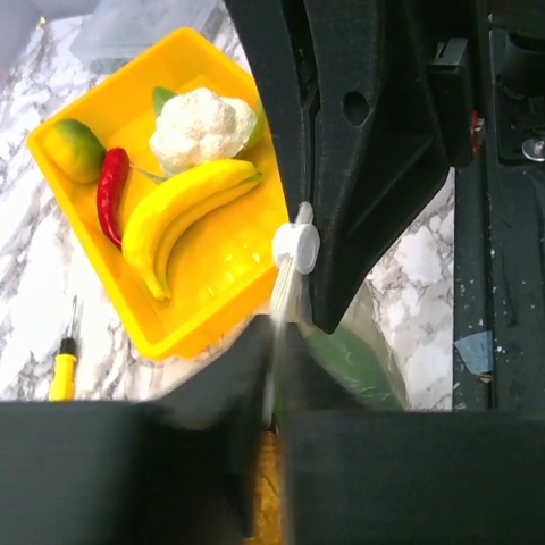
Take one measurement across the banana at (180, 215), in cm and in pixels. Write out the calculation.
Actual size ~ 13.9 cm
Edges: (135, 274), (224, 159)
Apparent size = sqrt((224 - 135)**2 + (274 - 159)**2) = 145 px
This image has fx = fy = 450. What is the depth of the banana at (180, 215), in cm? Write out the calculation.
Distance = focal length * actual size / apparent size = 450 * 13.9 / 145 = 43.1 cm
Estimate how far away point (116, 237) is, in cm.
48.2
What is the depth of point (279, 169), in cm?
15.1
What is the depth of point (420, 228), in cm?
41.9
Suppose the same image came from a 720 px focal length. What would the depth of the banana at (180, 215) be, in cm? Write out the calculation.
Distance = focal length * actual size / apparent size = 720 * 13.9 / 145 = 69.0 cm
